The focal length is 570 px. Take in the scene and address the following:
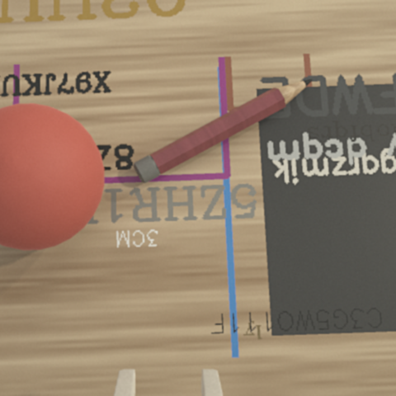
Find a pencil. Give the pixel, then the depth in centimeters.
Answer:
(216,131), 24.5 centimeters

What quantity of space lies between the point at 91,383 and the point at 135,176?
0.09 meters

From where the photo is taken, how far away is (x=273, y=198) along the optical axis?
25.0cm

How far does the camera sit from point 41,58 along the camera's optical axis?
258 mm

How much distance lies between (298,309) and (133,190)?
0.09 metres

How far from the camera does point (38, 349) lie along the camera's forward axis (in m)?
0.24

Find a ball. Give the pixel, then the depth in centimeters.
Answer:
(28,177), 19.2 centimeters

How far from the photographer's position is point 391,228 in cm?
24.9

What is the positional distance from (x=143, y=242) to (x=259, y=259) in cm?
5.0

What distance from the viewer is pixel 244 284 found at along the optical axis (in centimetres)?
24.3

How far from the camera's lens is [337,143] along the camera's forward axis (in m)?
0.26

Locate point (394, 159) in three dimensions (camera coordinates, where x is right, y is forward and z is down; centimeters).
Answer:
(8.7, 25.4, -1.7)

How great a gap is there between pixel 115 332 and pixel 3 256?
58mm

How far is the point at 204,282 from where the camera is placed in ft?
0.80

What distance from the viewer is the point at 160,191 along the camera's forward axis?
249 mm

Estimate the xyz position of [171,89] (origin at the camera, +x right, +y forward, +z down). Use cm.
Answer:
(-1.2, 25.7, -4.9)
